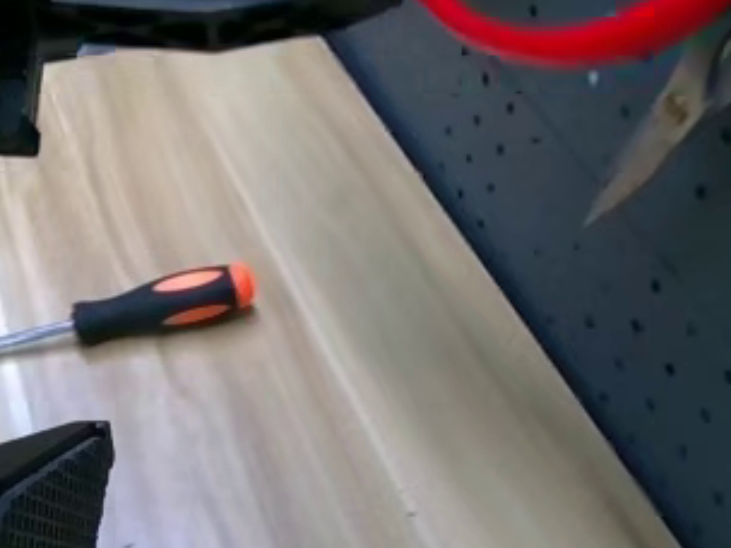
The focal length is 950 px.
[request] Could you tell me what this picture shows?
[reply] A black and orange screwdriver lies on a pale wooden surface beside a dark perforated panel, with red-handled scissors at the upper right and black gripper parts at the left edge.
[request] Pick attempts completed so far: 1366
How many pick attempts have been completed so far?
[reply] So far, 1366 pick attempts have been completed.
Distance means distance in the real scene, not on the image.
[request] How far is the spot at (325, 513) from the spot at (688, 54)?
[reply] 22 centimetres
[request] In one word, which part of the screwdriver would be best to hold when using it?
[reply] Handle
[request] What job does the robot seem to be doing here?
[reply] Possibly handling or sorting tools
